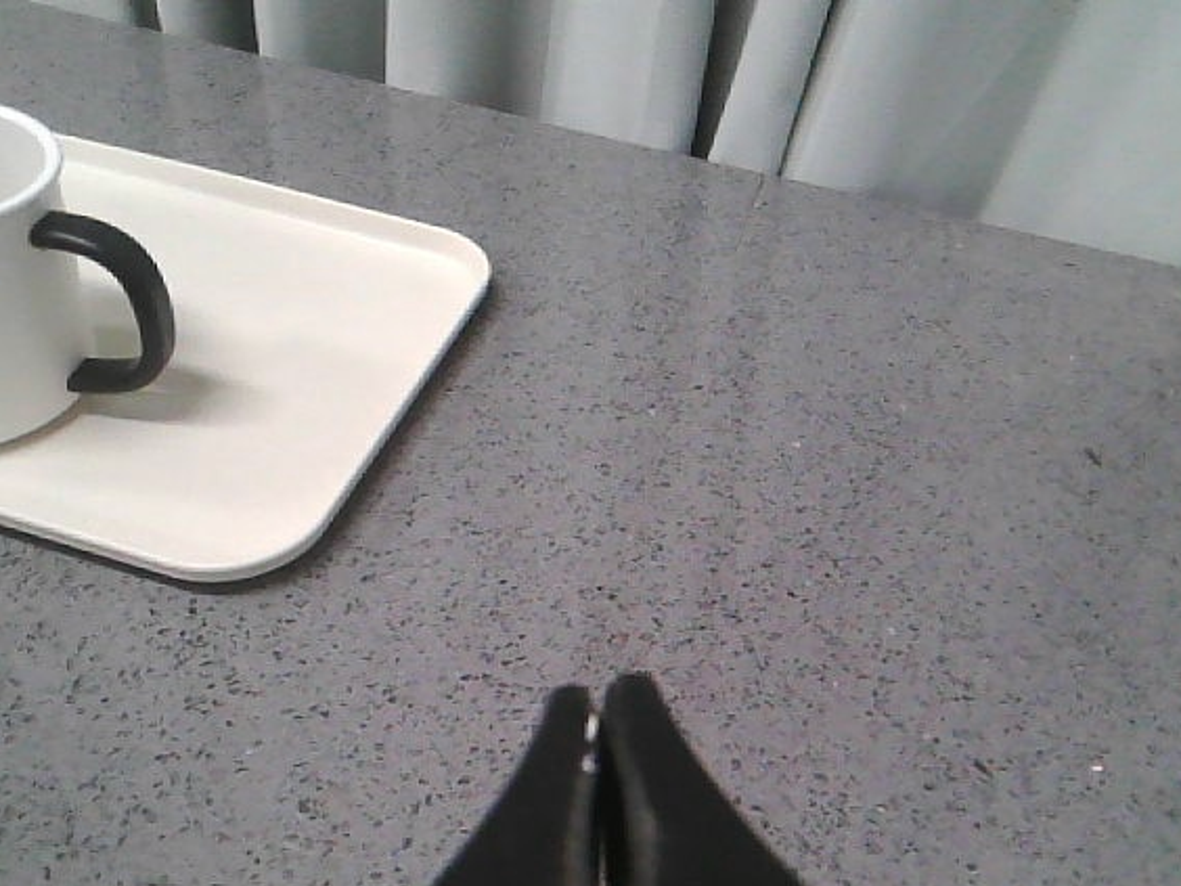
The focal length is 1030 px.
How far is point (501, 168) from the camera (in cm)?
55.0
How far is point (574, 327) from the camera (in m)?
0.448
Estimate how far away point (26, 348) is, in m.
0.333
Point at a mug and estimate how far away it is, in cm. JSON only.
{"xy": [11, 336], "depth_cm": 32.6}
